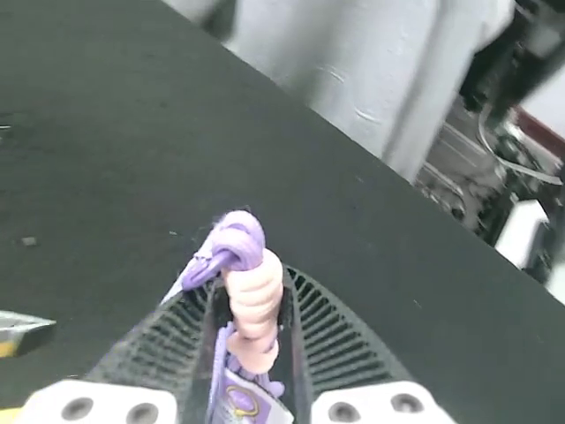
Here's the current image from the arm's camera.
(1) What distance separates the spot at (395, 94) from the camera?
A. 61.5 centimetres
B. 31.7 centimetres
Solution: A
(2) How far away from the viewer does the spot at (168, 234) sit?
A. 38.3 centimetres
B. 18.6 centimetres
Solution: A
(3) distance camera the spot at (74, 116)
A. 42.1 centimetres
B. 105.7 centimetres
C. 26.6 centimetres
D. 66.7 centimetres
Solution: A
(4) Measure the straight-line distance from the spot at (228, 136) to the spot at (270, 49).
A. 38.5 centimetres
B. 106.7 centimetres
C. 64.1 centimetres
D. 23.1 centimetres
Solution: D
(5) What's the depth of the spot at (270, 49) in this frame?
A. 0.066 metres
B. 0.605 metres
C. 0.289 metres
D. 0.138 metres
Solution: B
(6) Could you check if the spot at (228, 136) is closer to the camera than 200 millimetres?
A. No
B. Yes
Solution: A
